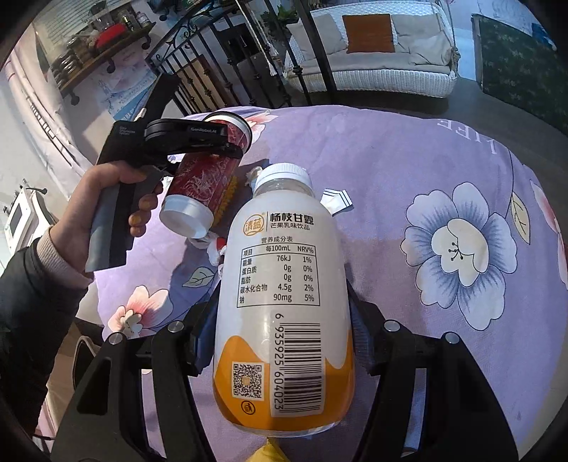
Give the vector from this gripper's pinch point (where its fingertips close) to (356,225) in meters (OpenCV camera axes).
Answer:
(0.073, -0.041, 0.089)

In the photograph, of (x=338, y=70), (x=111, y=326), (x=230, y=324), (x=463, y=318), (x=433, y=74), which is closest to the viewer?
(x=230, y=324)

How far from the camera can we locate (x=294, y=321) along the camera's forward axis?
7.2cm

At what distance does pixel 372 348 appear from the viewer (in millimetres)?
65

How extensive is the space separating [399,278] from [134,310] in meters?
0.34

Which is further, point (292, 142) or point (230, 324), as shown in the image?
point (292, 142)

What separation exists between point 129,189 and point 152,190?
2.7 centimetres

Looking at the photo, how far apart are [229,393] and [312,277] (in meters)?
0.06

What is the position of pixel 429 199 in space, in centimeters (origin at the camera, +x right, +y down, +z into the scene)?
(14.8, -3.2, 18.9)

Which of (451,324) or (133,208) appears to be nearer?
(451,324)

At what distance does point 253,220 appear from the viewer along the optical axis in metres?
0.10

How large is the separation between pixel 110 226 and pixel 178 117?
159.2 cm

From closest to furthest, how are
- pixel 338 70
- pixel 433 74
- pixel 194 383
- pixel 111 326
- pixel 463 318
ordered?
1. pixel 463 318
2. pixel 194 383
3. pixel 111 326
4. pixel 433 74
5. pixel 338 70

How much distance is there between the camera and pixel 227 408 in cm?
5.9

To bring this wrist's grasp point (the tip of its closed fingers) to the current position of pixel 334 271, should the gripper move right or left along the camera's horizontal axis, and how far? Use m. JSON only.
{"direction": "right", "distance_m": 0.020}

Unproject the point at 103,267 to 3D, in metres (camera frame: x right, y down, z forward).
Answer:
(-0.162, 0.033, 0.144)

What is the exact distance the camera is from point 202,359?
0.224ft

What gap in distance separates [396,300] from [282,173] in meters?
0.14

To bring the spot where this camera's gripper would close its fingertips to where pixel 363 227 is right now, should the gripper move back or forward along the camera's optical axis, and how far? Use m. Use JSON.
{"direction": "forward", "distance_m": 0.084}

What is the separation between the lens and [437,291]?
0.482 ft

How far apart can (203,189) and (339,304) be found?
6.87 inches

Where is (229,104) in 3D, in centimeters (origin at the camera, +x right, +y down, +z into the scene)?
(-31.0, -70.2, 105.1)

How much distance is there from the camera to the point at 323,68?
23.70 inches

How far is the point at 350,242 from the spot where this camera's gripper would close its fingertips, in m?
0.11

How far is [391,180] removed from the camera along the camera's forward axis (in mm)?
222

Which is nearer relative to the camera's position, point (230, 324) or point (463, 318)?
point (230, 324)

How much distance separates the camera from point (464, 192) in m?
0.17
